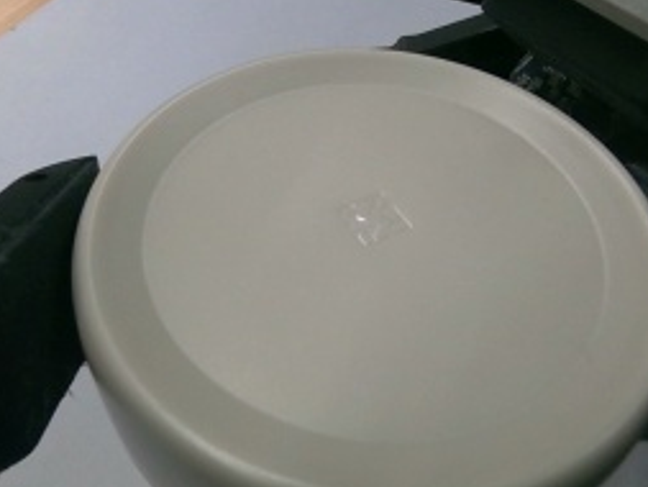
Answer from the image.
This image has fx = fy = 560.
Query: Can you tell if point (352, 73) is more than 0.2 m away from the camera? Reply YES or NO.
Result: NO
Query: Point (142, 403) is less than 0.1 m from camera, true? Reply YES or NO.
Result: YES
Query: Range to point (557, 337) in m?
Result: approx. 0.070 m
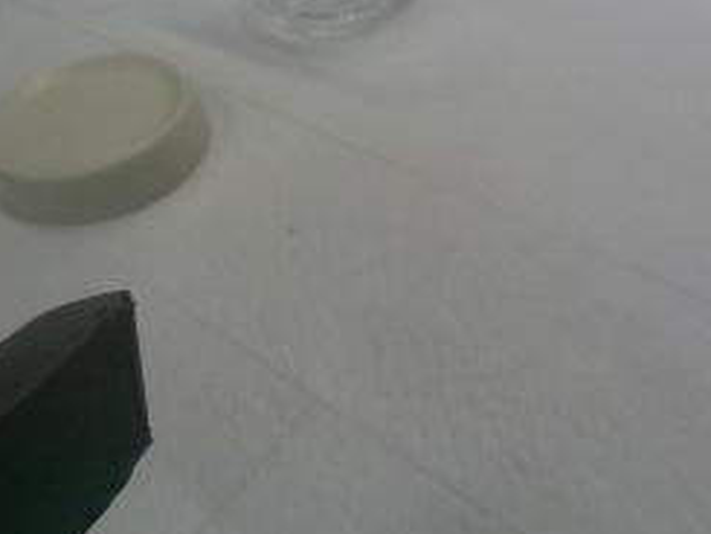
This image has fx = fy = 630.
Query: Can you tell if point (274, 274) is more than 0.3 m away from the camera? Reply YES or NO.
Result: NO
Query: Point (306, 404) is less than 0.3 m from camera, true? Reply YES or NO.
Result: YES
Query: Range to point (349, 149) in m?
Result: approx. 0.251 m
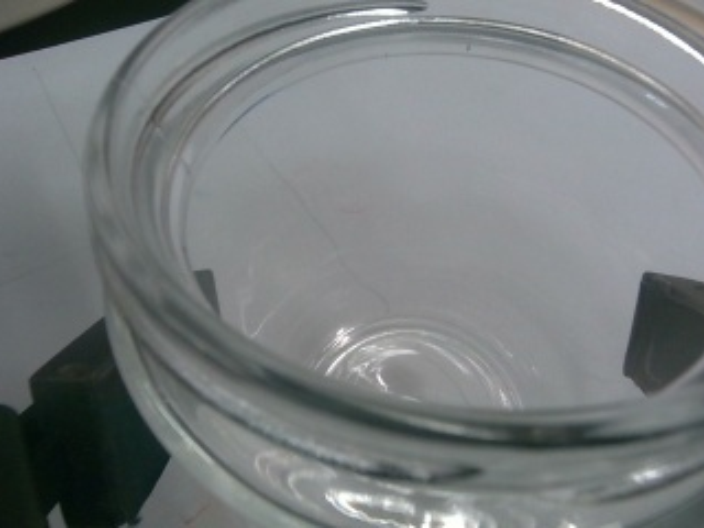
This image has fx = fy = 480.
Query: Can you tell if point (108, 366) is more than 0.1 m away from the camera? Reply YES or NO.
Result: NO
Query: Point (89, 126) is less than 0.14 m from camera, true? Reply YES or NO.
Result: NO
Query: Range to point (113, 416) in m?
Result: approx. 0.065 m
